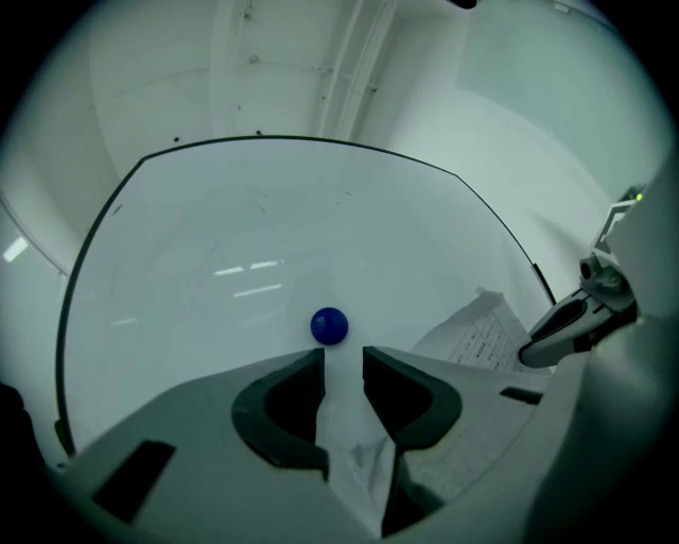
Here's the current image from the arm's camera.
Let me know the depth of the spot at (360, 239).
Approximately 18.5 centimetres.
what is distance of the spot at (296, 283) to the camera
Approximately 13.6 centimetres.
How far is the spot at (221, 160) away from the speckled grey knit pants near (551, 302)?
No speckled grey knit pants in view, so I can't say.
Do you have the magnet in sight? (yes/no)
Yes.
